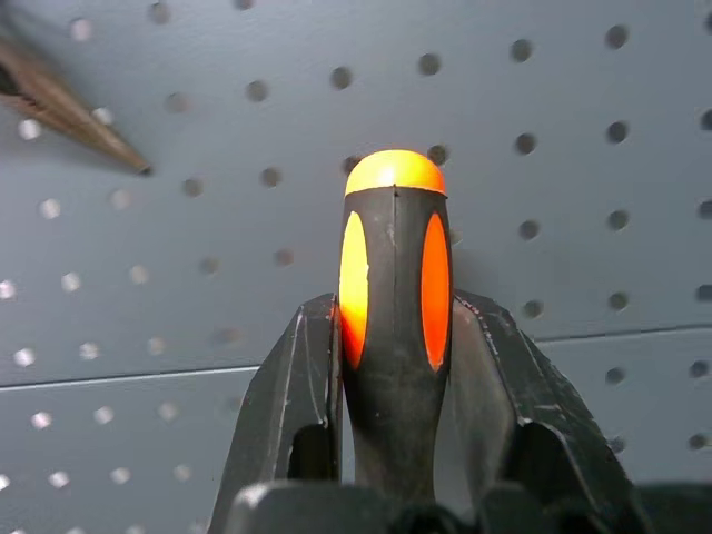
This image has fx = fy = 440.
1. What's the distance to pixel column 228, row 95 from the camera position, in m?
0.124
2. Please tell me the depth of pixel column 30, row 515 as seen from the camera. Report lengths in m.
0.163
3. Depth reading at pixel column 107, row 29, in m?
0.123
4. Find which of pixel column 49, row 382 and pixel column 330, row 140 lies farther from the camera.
pixel column 49, row 382
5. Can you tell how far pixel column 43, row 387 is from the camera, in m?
0.150
